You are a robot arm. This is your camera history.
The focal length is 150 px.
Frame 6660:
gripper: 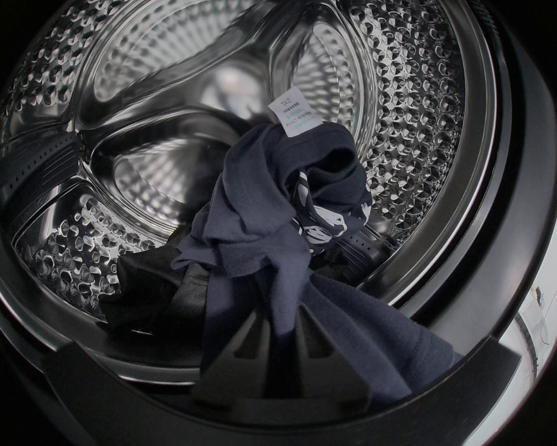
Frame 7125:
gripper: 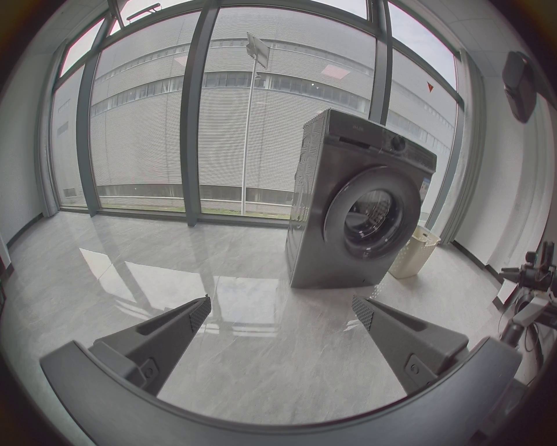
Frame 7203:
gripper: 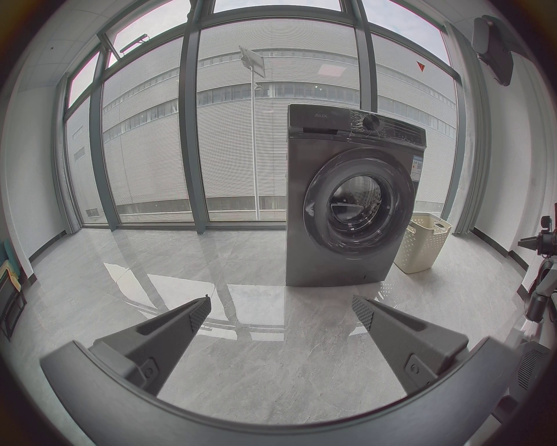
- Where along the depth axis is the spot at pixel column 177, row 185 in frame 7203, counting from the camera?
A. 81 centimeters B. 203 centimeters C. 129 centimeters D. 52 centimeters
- C. 129 centimeters
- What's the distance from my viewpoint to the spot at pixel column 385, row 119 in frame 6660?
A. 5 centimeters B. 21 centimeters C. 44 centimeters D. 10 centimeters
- B. 21 centimeters
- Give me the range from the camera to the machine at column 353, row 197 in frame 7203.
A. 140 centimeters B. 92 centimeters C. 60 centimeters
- C. 60 centimeters
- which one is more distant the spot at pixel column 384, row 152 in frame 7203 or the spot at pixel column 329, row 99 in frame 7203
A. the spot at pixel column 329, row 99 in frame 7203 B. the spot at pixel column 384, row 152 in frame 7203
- A. the spot at pixel column 329, row 99 in frame 7203
